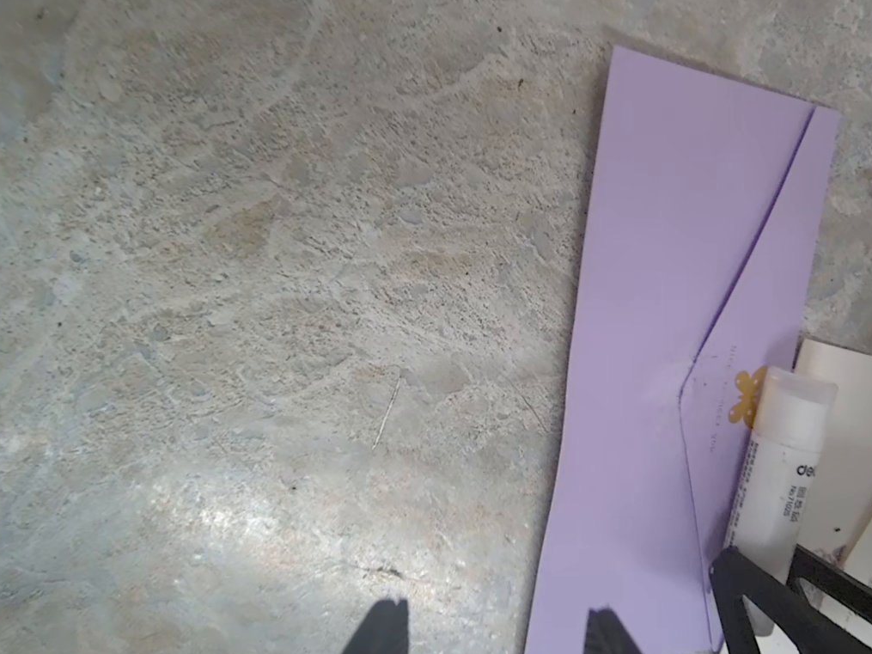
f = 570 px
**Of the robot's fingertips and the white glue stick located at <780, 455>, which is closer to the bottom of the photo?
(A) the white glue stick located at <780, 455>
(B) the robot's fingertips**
(B)

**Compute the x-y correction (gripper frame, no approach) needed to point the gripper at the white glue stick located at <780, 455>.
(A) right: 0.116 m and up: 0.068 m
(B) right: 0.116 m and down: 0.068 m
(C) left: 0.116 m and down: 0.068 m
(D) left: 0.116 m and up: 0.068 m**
(B)

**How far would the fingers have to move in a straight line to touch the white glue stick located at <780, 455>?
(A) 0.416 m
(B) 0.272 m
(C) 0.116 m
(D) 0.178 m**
(D)

